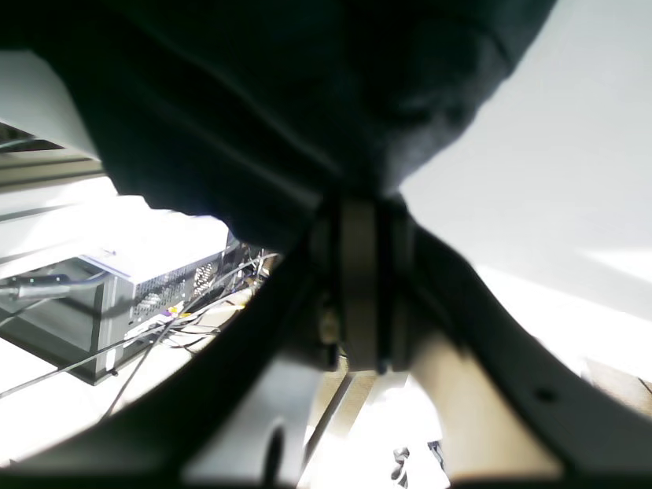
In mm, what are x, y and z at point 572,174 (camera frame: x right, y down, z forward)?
(110, -31, 181)

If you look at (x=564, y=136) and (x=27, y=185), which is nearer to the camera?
(x=564, y=136)

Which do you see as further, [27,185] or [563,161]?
[27,185]

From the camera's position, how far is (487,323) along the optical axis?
7.0 cm

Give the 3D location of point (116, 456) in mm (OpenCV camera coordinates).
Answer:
(-23, 23, 50)

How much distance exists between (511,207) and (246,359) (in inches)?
6.51

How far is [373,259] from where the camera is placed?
0.093 metres

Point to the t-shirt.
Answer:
(279, 78)

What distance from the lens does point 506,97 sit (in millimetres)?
182

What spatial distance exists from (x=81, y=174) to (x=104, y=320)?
489mm

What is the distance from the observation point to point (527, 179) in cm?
18.9

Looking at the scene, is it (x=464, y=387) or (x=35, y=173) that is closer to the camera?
(x=464, y=387)

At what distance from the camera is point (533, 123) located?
18.1 centimetres

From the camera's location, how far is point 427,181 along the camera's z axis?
0.671 feet

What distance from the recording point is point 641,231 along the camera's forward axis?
0.178 metres

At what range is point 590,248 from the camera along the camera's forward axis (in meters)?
0.187
